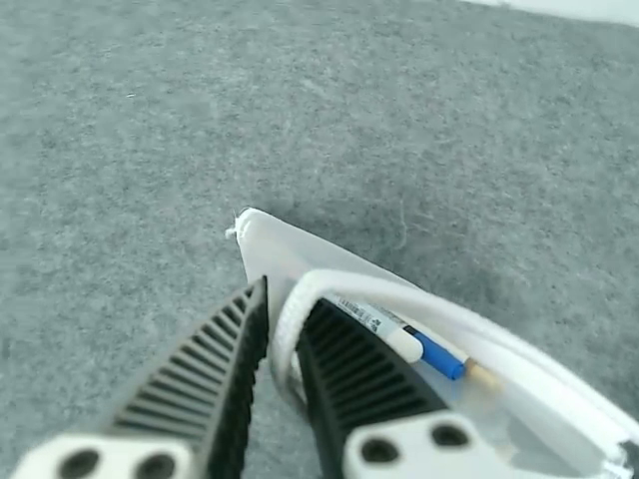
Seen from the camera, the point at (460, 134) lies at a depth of 14 in.
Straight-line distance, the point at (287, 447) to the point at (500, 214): 9 in.
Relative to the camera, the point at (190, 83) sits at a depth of 14 in.
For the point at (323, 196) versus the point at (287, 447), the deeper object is the point at (323, 196).
